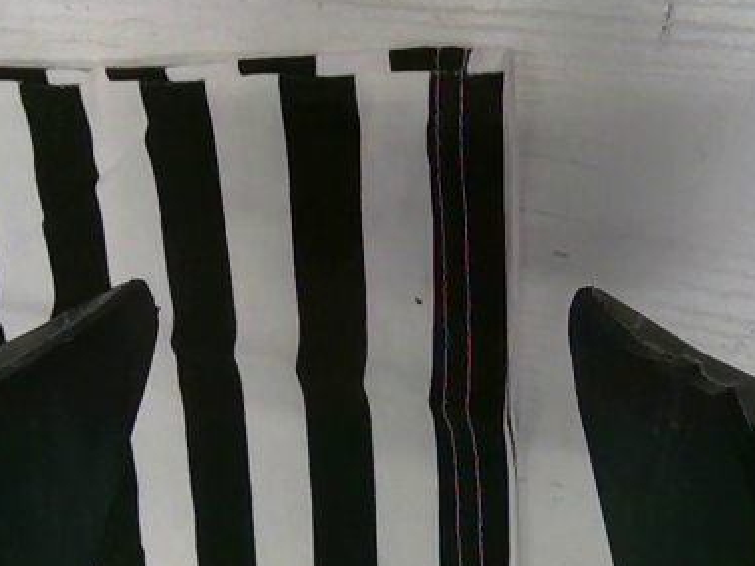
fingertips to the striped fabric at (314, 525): 0.110 m
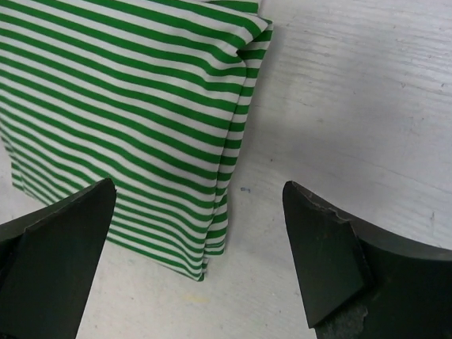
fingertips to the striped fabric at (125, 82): 0.093 m
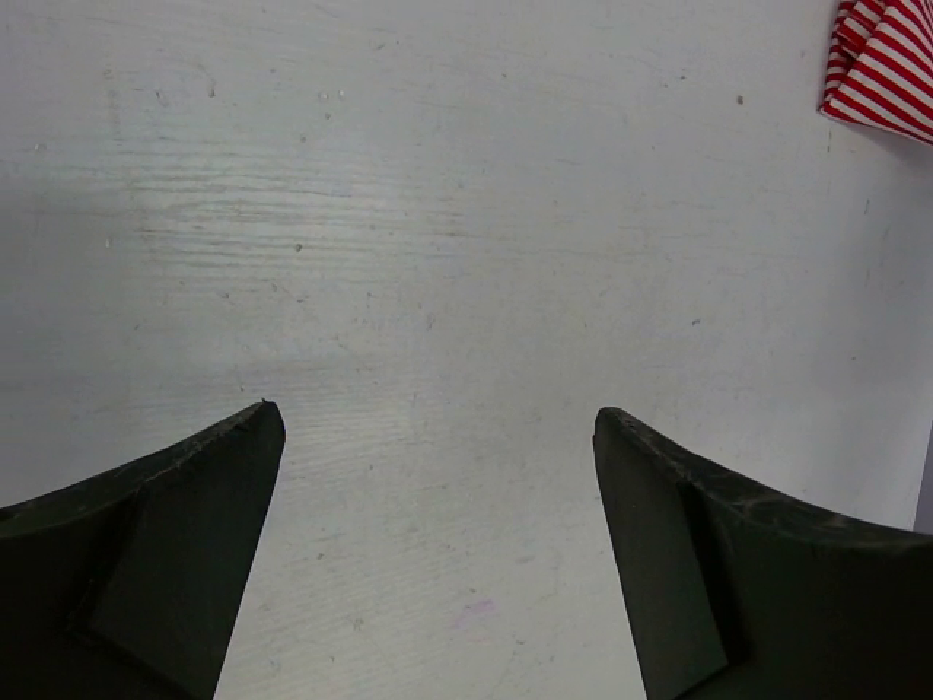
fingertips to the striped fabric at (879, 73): 0.440 m
